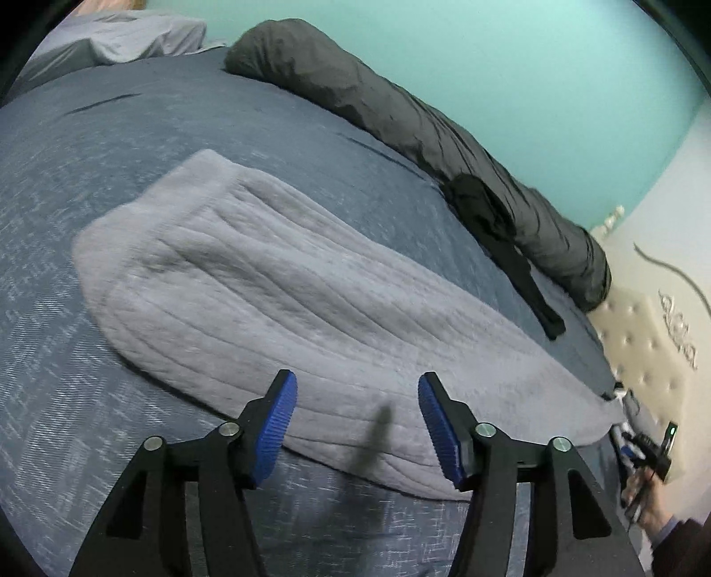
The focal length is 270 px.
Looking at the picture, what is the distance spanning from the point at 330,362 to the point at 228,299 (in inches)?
2.73

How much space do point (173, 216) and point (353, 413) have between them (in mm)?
151

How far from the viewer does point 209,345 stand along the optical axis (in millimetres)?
117

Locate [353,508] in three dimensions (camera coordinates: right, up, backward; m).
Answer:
(-0.002, -0.130, -0.141)

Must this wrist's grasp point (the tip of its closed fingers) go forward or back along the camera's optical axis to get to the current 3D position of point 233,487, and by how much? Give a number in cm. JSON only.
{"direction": "back", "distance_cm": 7.9}

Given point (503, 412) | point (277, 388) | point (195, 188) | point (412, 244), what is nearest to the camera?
point (277, 388)

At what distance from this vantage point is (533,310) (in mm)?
567

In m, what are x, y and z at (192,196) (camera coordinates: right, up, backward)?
(-0.098, 0.065, -0.136)

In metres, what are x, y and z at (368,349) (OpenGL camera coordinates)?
(0.009, -0.031, -0.187)

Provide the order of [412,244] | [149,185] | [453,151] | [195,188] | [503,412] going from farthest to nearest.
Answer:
[453,151] → [412,244] → [503,412] → [149,185] → [195,188]

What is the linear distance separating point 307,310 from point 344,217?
0.192m

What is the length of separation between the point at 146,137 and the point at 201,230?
0.820ft

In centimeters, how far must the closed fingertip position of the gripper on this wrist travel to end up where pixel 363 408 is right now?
4.1

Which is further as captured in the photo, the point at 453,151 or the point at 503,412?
the point at 453,151

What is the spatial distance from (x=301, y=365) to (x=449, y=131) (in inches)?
34.60

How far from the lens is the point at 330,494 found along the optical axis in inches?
5.53

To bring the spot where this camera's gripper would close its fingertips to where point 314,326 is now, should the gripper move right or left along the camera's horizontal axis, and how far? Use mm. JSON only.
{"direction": "left", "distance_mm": 24}

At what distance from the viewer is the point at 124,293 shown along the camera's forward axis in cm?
9.3

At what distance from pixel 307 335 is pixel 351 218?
0.209 m

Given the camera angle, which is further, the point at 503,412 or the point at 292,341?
the point at 503,412

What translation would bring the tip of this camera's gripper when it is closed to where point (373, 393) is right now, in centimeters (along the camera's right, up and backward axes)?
(1.2, -2.1, -3.6)

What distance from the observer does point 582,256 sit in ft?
2.650

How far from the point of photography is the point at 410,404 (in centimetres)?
17.6

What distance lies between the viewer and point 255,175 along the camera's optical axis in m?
0.185

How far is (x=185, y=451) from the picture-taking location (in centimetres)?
6.4

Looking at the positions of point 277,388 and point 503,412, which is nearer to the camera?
point 277,388

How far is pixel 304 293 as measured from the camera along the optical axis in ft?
0.533
